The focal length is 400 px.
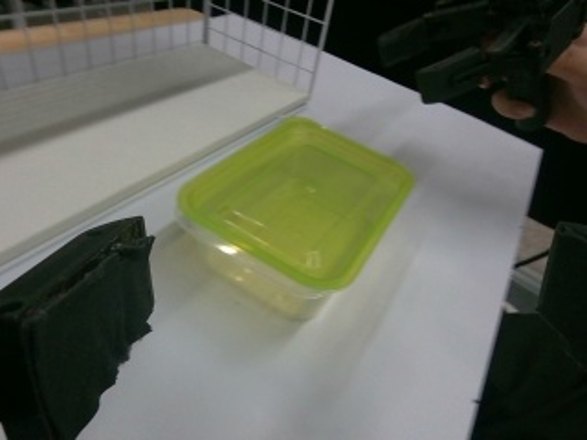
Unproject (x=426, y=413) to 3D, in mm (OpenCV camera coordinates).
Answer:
(71, 103, 209)

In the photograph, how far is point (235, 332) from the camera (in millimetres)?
224

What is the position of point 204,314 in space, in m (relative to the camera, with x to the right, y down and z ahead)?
(-0.051, 0.054, 0.229)

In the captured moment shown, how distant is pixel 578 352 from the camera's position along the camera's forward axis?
77 millimetres

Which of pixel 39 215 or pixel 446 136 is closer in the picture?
pixel 39 215

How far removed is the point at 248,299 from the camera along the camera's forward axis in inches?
9.57

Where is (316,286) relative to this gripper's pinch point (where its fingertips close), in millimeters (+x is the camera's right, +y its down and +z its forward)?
(-2, 25, 83)

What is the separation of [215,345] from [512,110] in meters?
0.276

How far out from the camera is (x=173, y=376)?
200 millimetres

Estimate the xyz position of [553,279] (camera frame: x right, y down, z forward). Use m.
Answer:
(0.056, 0.013, 0.083)

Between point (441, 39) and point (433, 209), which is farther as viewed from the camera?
point (433, 209)

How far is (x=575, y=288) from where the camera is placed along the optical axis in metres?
0.078

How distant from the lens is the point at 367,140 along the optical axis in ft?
1.384

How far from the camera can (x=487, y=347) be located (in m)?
0.249

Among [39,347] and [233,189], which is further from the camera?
[233,189]

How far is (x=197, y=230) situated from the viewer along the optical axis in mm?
219

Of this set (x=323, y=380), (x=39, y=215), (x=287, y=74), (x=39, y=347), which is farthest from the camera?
(x=287, y=74)

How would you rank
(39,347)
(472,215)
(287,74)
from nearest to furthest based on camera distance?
1. (39,347)
2. (472,215)
3. (287,74)

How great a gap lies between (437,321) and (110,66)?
37.5cm

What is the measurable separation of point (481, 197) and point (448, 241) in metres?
0.092

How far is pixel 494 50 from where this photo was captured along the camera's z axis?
0.236 m

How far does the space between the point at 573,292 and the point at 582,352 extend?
1.2 cm

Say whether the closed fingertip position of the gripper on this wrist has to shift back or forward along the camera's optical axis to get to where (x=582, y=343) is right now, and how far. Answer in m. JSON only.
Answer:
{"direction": "back", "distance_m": 0.037}

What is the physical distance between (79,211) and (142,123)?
11.2cm

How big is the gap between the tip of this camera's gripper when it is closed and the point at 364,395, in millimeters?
132

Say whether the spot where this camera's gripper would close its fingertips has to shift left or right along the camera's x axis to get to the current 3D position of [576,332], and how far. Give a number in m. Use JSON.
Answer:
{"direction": "right", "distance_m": 0.043}

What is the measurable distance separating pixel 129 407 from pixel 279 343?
0.080m
